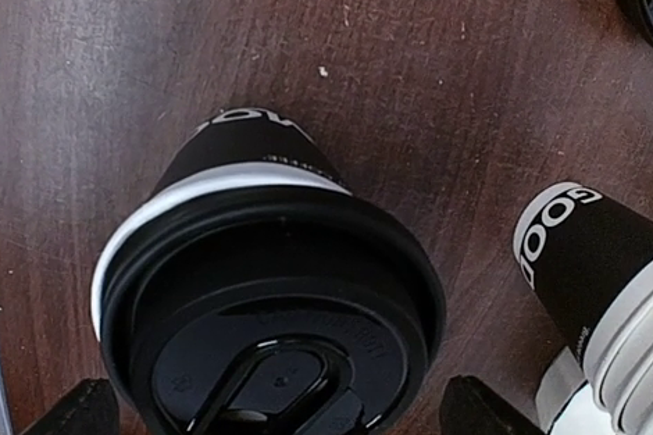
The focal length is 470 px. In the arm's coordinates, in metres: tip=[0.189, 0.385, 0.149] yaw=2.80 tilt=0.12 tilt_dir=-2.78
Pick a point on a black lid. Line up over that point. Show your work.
Black lid: at (273, 316)
Where the gripper would land: (276, 382)
Error right in the picture: about -0.001 m
Error up in the picture: about 0.023 m
Picture right, in the arm's axes = (cos(yaw), sin(yaw)) = (cos(2.80), sin(2.80)) = (-0.942, 0.335)
Picture up, in the arm's axes = (-sin(yaw), cos(yaw)) = (-0.335, -0.942)
Move = error right * picture right + error up * picture up = -0.001 * (-0.942, 0.335) + 0.023 * (-0.335, -0.942) = (-0.007, -0.022) m
New position = tip + move = (0.189, 0.385) + (-0.007, -0.022) = (0.182, 0.363) m
Length of the move = sqrt((-0.007)^2 + (-0.022)^2) = 0.023 m
Already lined up (within 0.02 m)? 0.023 >= 0.02, so no
